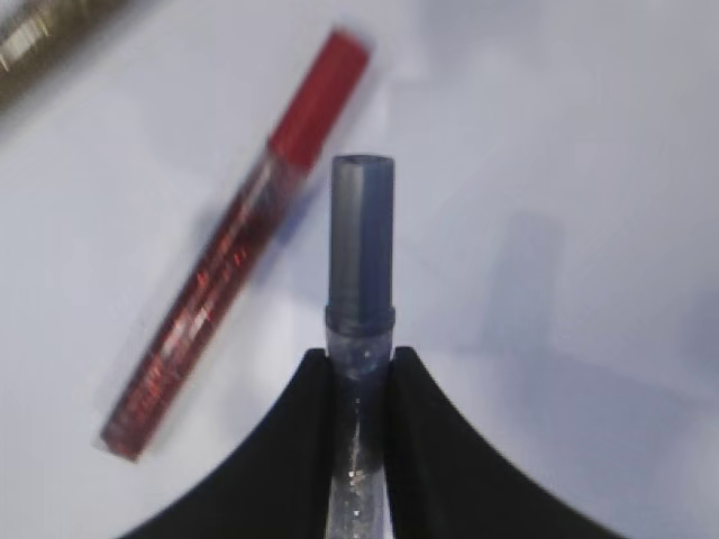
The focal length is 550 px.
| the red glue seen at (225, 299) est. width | 1.6 centimetres |
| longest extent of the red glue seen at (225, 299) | 14.6 centimetres |
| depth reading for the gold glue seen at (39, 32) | 16.0 centimetres |
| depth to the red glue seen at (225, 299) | 16.5 centimetres |
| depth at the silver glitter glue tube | 9.7 centimetres |
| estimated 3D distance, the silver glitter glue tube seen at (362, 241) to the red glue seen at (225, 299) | 8.2 centimetres |
